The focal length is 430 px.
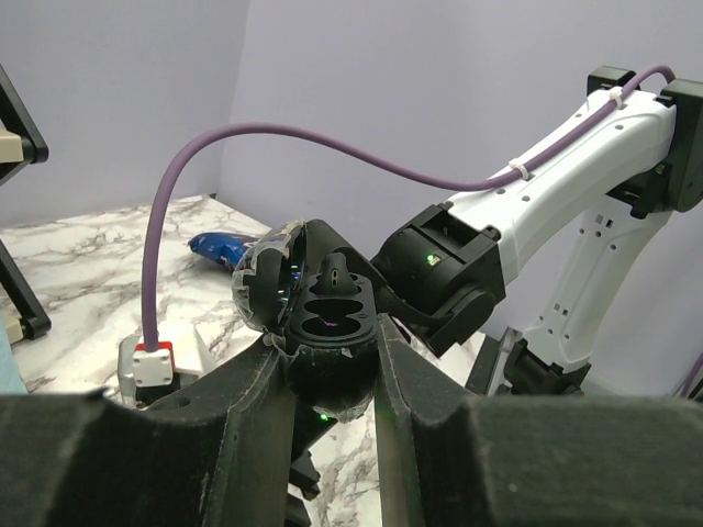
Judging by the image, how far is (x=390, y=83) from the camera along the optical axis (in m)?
0.801

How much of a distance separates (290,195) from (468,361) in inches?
20.82

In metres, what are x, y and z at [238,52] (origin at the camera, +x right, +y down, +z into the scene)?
(-0.249, -0.467, 0.921)

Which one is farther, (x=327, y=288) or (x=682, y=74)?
(x=682, y=74)

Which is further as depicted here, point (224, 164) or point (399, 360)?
point (224, 164)

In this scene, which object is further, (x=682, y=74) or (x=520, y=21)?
(x=520, y=21)

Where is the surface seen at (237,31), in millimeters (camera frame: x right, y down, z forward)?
(-244, -497, 893)

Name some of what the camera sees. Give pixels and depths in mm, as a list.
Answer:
- black oval charging case (328,321): 126 mm

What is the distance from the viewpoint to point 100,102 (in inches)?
27.94

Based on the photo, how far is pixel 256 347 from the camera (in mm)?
110

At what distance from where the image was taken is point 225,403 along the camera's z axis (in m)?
0.074

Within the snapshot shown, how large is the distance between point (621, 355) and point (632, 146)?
0.575m

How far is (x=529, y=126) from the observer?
2.354 ft

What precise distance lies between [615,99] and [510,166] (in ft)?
0.324

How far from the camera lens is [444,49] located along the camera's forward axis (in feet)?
2.439

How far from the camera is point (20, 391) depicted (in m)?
0.361

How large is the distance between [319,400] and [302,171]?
2.870 ft

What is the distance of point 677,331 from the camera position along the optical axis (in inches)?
27.72
